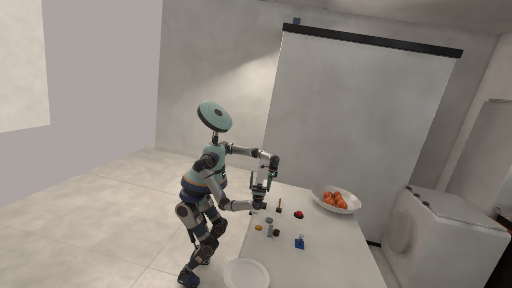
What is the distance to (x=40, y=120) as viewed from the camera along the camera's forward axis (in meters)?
4.853

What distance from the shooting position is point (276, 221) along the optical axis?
1690mm

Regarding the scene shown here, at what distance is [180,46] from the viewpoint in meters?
4.147

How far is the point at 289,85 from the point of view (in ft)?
8.526

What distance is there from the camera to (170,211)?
285.7 centimetres

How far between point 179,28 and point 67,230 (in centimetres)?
344.9

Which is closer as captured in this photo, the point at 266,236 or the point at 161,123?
the point at 266,236

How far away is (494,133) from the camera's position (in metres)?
2.380

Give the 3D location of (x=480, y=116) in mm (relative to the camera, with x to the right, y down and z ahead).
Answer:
(2536, -311, 2598)

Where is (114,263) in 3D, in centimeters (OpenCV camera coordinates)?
(-124.0, 104.7, 201.6)

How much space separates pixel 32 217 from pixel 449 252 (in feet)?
13.383

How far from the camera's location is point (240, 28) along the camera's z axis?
391.0 cm

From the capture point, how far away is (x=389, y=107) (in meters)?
2.488

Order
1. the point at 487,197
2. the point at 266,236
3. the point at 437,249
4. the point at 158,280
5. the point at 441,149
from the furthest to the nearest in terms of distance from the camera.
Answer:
the point at 441,149 > the point at 487,197 > the point at 437,249 > the point at 158,280 > the point at 266,236

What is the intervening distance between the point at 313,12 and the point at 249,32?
1.074 meters

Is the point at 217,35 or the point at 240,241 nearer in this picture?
the point at 240,241

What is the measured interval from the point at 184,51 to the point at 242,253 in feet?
12.617

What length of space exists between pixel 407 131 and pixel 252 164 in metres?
2.671

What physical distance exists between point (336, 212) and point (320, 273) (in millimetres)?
771

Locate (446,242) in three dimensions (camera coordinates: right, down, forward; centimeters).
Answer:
(172.3, 89.1, 208.1)

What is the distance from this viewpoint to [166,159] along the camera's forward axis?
4353 mm

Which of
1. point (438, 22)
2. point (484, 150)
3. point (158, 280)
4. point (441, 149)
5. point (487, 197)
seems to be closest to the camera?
point (158, 280)

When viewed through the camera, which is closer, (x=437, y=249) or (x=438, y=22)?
(x=437, y=249)
